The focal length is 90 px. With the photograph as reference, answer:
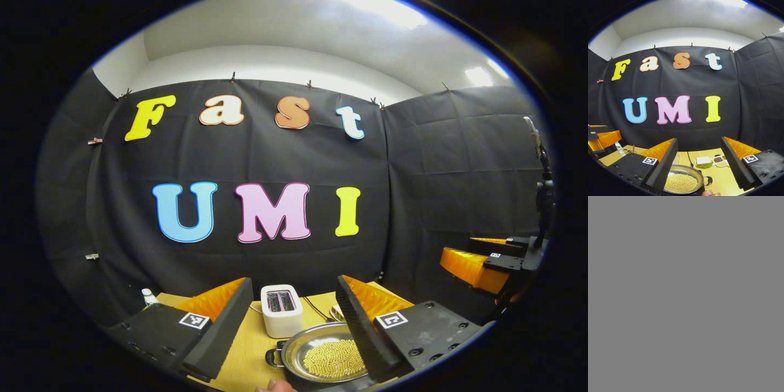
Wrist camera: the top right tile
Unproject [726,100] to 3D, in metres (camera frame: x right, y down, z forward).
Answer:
(0.472, 0.037, 0.955)

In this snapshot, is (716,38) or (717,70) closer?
(717,70)

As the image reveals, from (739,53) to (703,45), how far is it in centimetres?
61.9

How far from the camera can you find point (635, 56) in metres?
0.98

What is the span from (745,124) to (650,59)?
1506 millimetres

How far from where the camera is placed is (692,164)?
45.8 cm

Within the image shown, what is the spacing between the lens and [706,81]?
999 millimetres

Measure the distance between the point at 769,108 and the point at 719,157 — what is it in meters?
0.71

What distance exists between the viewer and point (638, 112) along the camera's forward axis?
2.887 ft

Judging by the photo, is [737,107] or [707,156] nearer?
[707,156]

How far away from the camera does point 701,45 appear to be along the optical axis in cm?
122.0

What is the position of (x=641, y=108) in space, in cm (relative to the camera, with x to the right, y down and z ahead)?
(-49.5, 13.1, 89.4)

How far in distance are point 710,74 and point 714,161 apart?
40.45 inches

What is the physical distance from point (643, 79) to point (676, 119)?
0.66 meters

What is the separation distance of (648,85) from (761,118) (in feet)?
4.30

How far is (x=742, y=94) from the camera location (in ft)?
3.09

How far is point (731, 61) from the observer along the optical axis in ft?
3.56

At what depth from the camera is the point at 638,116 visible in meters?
0.87

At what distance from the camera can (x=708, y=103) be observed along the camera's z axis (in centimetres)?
94.7

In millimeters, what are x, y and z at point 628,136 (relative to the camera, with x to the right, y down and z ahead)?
(-728, 519, 796)

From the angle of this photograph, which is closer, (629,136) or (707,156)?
(707,156)

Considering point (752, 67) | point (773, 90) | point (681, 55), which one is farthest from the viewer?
point (681, 55)

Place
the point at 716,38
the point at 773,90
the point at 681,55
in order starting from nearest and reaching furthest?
the point at 773,90
the point at 681,55
the point at 716,38
